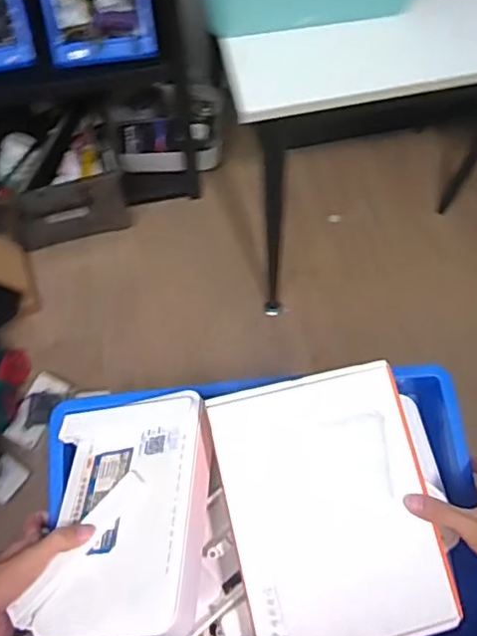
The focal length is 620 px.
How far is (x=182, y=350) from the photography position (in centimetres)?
168.0

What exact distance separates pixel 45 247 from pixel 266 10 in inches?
39.39

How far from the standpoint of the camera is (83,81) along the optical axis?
1.633 metres

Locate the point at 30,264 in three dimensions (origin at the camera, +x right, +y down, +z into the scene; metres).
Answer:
(-0.576, -0.151, 1.707)

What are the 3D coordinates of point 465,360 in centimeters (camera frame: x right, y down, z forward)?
(64.7, 12.0, 175.8)

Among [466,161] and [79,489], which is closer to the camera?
[79,489]

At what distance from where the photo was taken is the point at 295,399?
58.8 cm

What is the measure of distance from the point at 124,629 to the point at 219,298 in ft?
4.096

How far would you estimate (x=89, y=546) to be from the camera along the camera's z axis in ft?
1.854

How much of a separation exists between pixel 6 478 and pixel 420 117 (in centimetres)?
148.3

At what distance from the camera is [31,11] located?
1216 millimetres

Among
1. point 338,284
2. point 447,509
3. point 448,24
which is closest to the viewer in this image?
point 447,509

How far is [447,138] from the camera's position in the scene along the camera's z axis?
1.739m

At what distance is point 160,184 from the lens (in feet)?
5.599

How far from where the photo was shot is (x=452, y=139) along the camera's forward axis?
1.730 m

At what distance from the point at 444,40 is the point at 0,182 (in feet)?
3.535

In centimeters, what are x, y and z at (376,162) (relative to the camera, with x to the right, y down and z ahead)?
(41.4, -46.6, 181.2)

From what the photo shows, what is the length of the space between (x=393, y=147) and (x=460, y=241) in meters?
0.340

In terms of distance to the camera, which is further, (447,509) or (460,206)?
(460,206)

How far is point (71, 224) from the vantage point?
5.530ft

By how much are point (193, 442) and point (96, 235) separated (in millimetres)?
1237

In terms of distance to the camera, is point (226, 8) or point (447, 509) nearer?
point (447, 509)

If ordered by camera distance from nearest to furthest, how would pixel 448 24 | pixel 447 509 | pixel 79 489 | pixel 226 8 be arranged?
pixel 447 509
pixel 79 489
pixel 226 8
pixel 448 24
